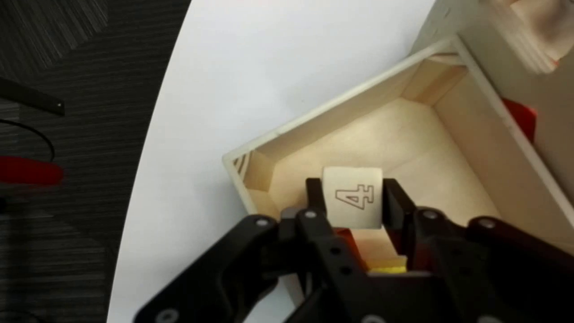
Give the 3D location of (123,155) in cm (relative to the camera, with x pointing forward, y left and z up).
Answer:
(104.5, 52.7, 2.2)

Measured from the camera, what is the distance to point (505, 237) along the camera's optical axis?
0.363 ft

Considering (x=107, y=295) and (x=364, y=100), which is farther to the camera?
(x=107, y=295)

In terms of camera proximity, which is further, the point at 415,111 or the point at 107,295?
the point at 107,295

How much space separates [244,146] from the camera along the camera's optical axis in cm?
16.5

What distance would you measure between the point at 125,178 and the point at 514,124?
1080 mm

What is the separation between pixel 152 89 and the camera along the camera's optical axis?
1.06m

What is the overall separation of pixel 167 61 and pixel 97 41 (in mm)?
262

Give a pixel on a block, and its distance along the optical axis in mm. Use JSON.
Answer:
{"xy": [352, 197], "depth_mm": 160}

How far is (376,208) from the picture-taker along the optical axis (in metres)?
0.16

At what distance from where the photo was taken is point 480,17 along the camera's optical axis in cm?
14.0

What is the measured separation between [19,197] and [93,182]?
26.2 centimetres

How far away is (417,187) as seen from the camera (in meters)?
0.22

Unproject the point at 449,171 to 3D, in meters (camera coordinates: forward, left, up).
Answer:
(0.215, -0.104, -0.006)

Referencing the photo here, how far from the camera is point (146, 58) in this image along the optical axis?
1.08 metres

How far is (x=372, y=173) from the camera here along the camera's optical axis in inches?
6.34

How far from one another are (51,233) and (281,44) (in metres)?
1.14

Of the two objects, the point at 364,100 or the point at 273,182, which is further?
the point at 273,182
